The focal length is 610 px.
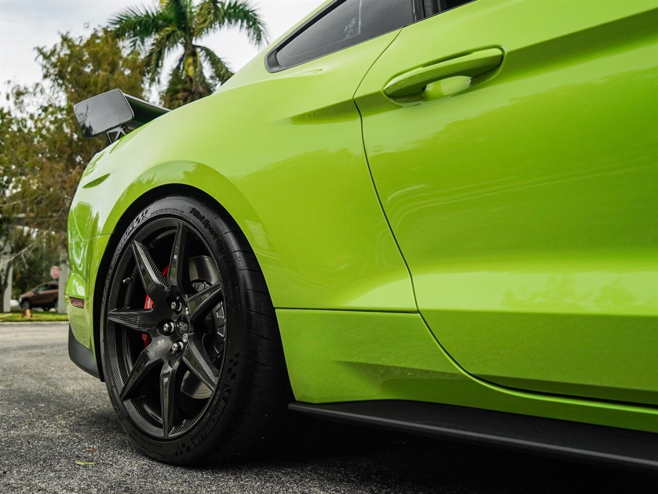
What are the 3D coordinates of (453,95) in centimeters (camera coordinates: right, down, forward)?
(27, -32, 131)

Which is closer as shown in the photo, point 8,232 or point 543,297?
point 543,297

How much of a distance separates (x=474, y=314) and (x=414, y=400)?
0.91 ft

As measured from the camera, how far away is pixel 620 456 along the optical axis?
3.51 feet

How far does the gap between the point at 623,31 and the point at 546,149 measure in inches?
9.4

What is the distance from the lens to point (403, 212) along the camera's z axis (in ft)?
4.48

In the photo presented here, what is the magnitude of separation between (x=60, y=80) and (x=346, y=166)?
18.6 meters

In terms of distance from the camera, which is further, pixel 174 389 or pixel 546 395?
pixel 174 389

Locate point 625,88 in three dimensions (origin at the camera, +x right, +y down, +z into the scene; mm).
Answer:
(523, -279, 1083)

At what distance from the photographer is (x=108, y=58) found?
17250mm

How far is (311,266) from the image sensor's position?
1.53 m

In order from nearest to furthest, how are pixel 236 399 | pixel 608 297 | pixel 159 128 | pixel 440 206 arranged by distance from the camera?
pixel 608 297 < pixel 440 206 < pixel 236 399 < pixel 159 128

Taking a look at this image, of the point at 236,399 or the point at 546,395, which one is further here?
the point at 236,399

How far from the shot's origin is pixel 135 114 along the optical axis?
94.3 inches

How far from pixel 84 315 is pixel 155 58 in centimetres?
1704

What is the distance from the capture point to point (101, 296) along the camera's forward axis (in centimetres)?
214

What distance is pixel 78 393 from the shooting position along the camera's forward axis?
2963 mm

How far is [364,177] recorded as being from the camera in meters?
1.43

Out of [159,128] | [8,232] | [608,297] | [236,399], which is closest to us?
[608,297]

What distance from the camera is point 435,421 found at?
1.34m

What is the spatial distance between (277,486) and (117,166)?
125 cm

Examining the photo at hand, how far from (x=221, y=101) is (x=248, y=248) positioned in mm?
486

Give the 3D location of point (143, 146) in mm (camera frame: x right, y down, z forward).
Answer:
(-629, -338, 2076)
